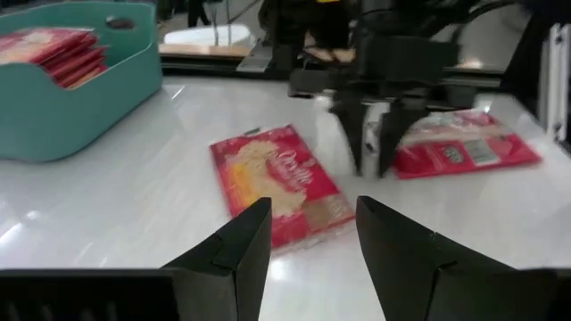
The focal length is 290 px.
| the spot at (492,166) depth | 0.30 meters |
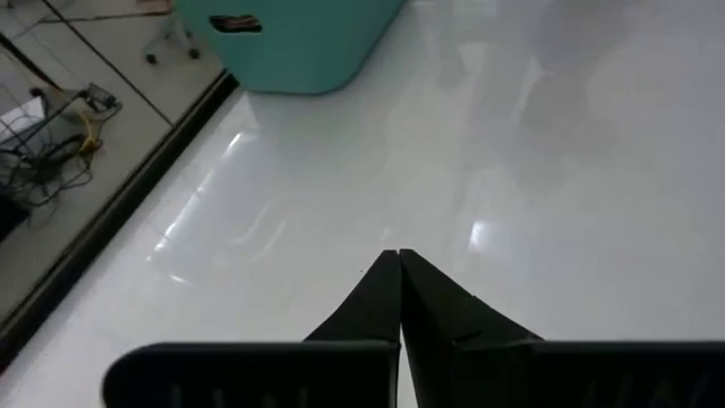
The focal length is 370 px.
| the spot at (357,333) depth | 0.06 meters |
